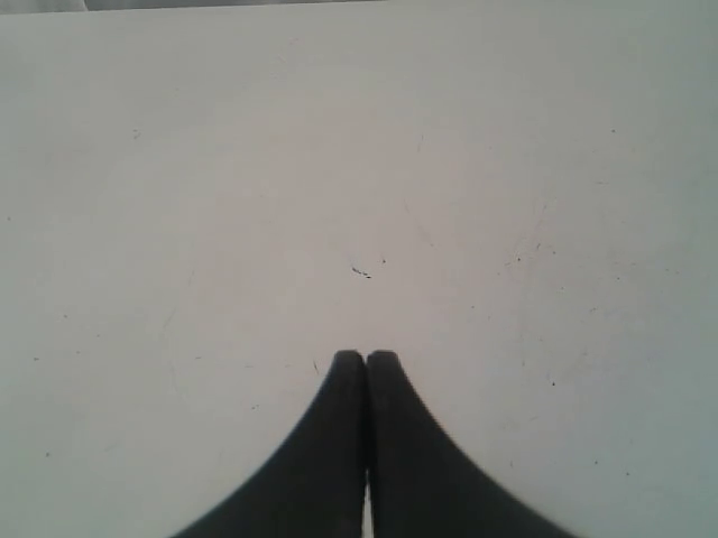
**Question:** depth from camera for point <174, 389>
A: 10.6 inches B: 16.2 inches
**Answer:** A: 10.6 inches

**Question:** What depth would a depth sensor at the camera report for point <465, 230>?
A: 42.7 inches B: 13.3 inches C: 76.4 inches D: 23.9 inches
**Answer:** B: 13.3 inches

**Question:** Who's closer to the camera, point <571, 111> or point <249, 283>?
A: point <249, 283> B: point <571, 111>
**Answer:** A: point <249, 283>

**Question:** What's the as-the-crow-flies distance from point <568, 321> to point <174, 389>?
A: 7.9 inches B: 15.6 inches C: 4.0 inches D: 2.0 inches
**Answer:** A: 7.9 inches

**Question:** What's the distance to point <702, 189> from the camera position?
A: 21.0 inches B: 14.0 inches
**Answer:** B: 14.0 inches

**Question:** What's the camera's distance to point <568, 321>?
A: 23.5 inches B: 16.2 inches C: 7.7 inches D: 11.2 inches
**Answer:** D: 11.2 inches

**Question:** What distance separates point <579, 302> from the camera?
A: 19.1 inches B: 11.5 inches
**Answer:** B: 11.5 inches

